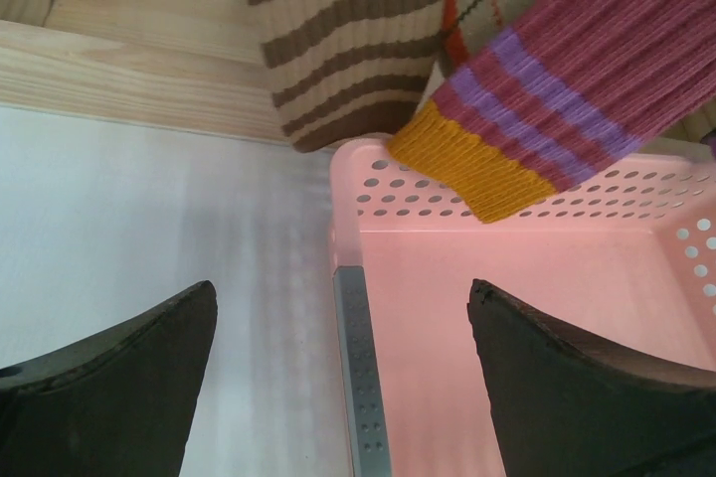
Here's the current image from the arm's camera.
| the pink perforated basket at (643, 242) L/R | right |
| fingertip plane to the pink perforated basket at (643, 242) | 131 mm |
